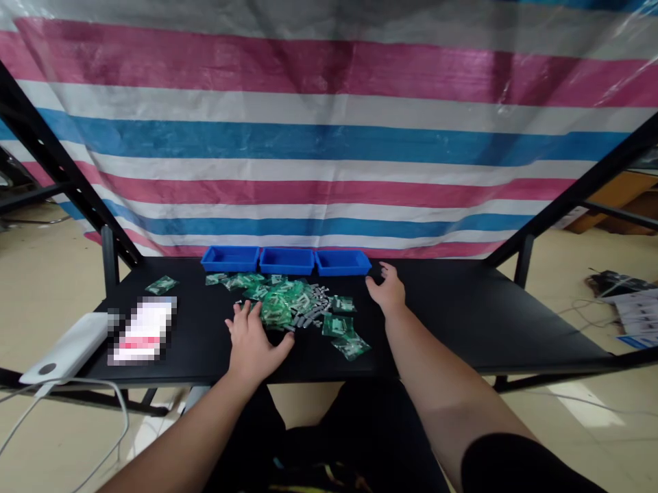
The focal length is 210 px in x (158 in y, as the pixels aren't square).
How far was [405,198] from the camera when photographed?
0.549 meters

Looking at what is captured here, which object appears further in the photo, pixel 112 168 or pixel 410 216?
pixel 410 216

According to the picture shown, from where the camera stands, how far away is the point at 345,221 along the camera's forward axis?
0.590 meters

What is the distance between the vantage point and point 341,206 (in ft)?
1.783

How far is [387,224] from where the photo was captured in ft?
2.017

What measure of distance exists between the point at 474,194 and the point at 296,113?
18.53 inches

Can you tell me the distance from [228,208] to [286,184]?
158mm

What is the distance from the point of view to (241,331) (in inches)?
14.66

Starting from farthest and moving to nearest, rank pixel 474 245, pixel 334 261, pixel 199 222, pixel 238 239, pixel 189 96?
pixel 474 245 → pixel 334 261 → pixel 238 239 → pixel 199 222 → pixel 189 96

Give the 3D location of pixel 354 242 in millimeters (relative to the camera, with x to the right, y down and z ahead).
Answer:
(73, -16, 661)

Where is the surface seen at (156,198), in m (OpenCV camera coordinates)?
(-0.380, -0.140, 0.422)

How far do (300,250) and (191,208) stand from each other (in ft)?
1.049

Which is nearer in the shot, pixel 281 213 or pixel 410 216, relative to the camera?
pixel 281 213

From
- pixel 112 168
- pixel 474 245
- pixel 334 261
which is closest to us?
pixel 112 168

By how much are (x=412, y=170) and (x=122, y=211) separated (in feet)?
2.508

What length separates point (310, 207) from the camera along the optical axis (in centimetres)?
52.5

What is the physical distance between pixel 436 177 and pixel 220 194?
483 millimetres

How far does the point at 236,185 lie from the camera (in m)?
0.434

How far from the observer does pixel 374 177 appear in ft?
1.625

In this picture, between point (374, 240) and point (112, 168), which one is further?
point (374, 240)

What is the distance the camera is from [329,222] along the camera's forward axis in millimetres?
582

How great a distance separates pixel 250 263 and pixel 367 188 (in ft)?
1.256

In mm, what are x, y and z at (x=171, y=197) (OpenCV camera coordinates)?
(-343, -142, 422)
